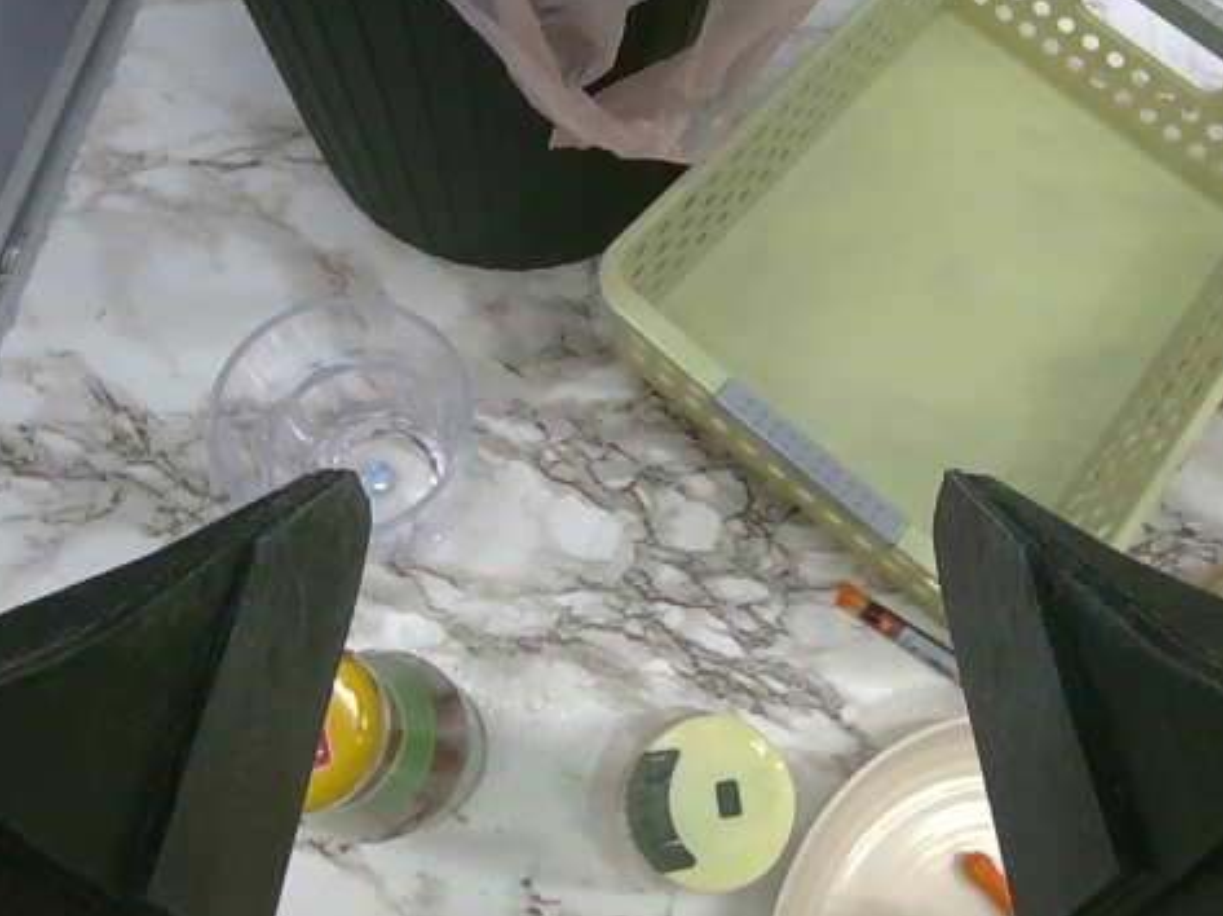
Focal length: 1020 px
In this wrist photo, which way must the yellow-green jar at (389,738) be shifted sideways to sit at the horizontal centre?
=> Right
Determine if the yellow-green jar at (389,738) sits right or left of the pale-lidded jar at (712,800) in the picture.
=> Left
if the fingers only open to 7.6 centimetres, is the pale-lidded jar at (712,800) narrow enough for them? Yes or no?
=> Yes
